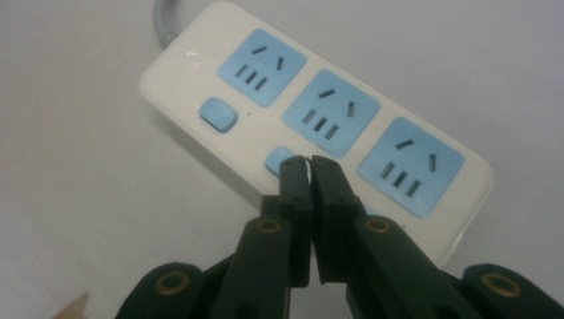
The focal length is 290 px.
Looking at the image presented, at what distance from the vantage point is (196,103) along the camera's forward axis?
14.0 centimetres

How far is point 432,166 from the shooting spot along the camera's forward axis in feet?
0.40

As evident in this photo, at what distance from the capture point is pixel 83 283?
15.2cm

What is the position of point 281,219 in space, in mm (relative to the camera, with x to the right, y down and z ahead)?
(0, 15, 71)

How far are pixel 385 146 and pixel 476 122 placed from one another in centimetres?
6.8

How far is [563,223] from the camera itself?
0.14 metres

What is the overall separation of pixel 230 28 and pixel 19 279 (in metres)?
0.18

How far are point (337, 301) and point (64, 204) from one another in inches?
6.26

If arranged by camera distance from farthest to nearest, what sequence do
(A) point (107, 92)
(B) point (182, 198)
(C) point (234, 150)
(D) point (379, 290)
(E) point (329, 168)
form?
(A) point (107, 92), (B) point (182, 198), (C) point (234, 150), (E) point (329, 168), (D) point (379, 290)

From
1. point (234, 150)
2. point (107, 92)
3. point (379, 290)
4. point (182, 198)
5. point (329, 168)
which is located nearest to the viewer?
point (379, 290)

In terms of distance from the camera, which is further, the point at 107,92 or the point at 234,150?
the point at 107,92

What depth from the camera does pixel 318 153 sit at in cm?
12.6

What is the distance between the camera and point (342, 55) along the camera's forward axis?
171mm

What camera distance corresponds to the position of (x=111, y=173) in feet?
0.55

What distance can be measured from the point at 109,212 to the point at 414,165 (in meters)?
0.16

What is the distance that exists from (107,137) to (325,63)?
0.440 feet

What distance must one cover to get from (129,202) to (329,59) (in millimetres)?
141

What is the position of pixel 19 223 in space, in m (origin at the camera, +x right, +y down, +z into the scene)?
(-0.149, 0.037, 0.164)

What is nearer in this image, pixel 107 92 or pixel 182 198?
pixel 182 198

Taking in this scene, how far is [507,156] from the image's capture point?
0.485 feet

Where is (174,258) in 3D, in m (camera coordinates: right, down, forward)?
(-0.056, 0.052, 0.150)

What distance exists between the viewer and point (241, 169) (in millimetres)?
129

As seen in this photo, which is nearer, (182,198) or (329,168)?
(329,168)
